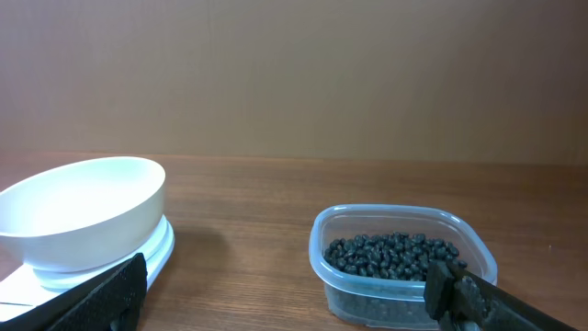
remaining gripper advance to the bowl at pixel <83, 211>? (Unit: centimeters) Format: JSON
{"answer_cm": 24.6}
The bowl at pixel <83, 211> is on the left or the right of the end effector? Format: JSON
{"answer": "left"}
